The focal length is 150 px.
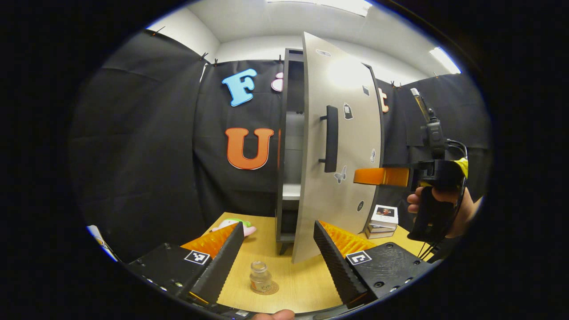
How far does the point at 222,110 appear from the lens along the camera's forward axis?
84.1 centimetres

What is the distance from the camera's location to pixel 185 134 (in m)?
0.74

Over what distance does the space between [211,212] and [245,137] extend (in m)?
0.66

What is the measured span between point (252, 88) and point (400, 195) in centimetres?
170.6

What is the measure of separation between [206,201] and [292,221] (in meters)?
0.65

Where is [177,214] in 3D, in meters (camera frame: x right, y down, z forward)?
(-0.687, 0.384, 0.665)

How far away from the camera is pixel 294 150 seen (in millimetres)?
678

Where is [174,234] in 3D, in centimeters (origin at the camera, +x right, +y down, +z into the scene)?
(-72.0, 53.9, 60.6)

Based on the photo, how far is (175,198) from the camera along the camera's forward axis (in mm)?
674

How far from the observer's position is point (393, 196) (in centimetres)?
102.7

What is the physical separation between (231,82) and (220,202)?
976mm

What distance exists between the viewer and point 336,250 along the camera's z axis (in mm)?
82

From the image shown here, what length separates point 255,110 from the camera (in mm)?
863

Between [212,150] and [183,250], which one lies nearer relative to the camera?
[183,250]

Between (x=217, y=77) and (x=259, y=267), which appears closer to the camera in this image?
(x=259, y=267)

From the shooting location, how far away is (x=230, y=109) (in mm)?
847

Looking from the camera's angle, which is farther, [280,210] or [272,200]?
[272,200]
